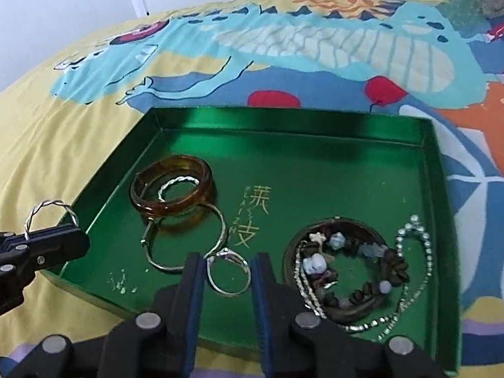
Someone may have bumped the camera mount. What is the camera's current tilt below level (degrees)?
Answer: 46 degrees.
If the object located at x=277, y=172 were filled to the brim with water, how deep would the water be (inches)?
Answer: 0.9 inches.
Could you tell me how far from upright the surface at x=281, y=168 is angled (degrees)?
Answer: 88 degrees.
